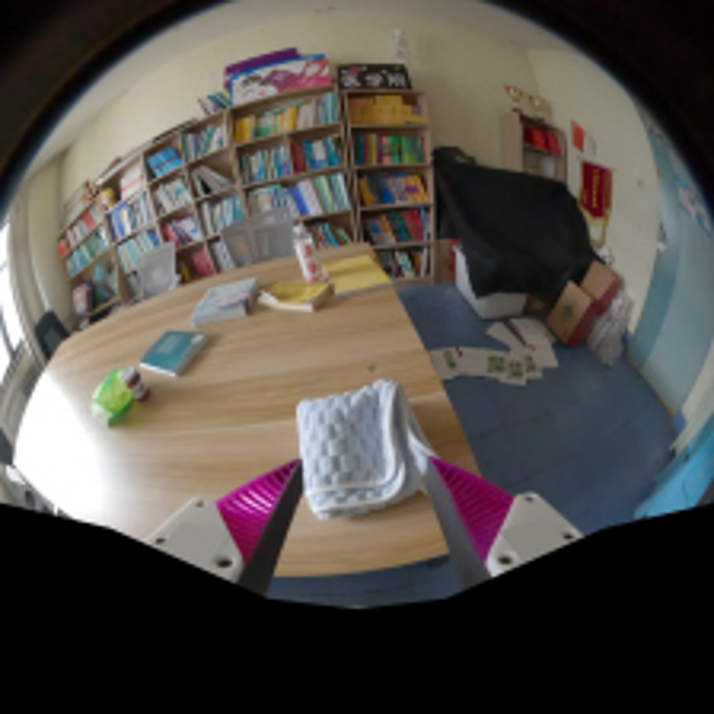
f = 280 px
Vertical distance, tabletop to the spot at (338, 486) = 5 centimetres
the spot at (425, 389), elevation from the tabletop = 0 centimetres
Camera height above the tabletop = 41 centimetres
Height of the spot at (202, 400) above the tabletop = 0 centimetres
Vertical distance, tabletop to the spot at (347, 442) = 7 centimetres
